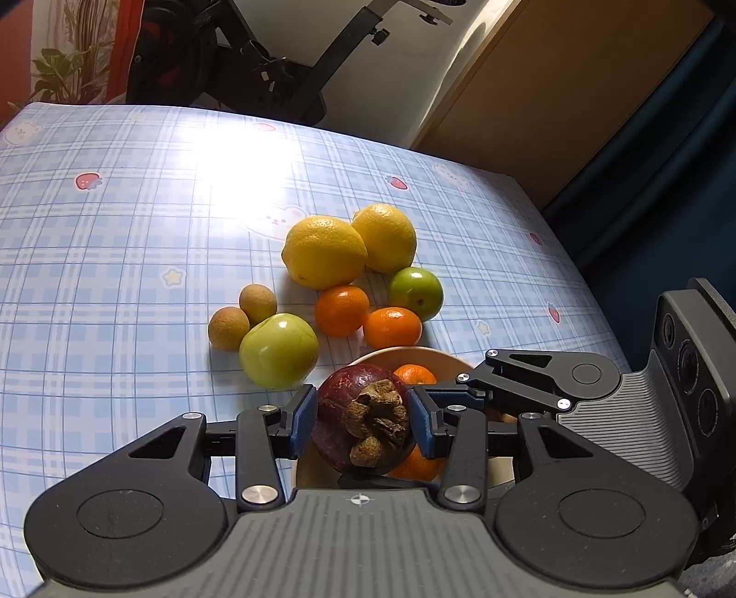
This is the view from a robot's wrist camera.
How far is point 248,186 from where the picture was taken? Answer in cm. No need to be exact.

28

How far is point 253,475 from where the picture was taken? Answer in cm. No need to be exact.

7

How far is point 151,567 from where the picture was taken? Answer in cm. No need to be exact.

4

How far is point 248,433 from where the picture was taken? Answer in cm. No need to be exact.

8

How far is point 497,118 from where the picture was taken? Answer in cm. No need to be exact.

53

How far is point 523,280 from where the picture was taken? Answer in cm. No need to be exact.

40

